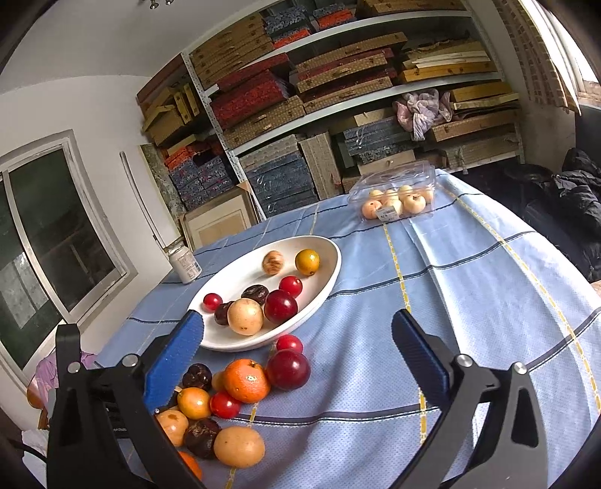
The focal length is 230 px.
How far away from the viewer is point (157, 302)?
1.674 feet

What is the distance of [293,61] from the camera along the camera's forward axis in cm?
115.6

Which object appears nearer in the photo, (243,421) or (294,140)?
(243,421)

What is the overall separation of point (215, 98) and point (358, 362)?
5.317 ft

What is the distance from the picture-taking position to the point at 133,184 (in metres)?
1.316

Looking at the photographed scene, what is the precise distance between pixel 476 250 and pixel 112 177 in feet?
6.039

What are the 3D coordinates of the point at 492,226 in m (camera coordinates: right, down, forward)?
(0.285, -0.031, 0.246)

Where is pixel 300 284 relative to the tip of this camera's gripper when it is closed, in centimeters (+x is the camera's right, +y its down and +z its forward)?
(0.3, 1.3, 17.4)

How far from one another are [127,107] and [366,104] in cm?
186.1

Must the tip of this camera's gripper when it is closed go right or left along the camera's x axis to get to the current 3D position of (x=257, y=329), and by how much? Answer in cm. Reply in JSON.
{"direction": "left", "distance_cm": 4.8}

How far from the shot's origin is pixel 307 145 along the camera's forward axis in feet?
4.222

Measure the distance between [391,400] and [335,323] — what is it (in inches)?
4.58

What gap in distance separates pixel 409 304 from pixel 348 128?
4.104ft

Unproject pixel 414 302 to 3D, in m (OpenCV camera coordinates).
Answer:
(0.127, 0.060, 0.222)

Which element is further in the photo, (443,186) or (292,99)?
(292,99)

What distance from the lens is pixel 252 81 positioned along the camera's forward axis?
3.360 ft

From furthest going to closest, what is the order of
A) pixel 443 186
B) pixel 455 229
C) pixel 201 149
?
pixel 201 149, pixel 443 186, pixel 455 229

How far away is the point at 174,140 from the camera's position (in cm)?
155.0

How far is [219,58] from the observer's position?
1.019 m

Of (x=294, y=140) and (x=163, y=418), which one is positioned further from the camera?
(x=294, y=140)

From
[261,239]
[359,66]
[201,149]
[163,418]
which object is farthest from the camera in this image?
[201,149]

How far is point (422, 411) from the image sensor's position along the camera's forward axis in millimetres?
121

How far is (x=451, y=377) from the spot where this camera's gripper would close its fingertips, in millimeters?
90

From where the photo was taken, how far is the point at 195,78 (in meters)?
1.124

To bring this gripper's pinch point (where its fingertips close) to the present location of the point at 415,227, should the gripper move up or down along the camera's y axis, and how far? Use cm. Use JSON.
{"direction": "up", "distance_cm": 6.9}

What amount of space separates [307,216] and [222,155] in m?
1.153

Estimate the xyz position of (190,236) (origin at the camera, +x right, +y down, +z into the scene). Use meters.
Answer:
(-0.803, -0.083, 1.609)
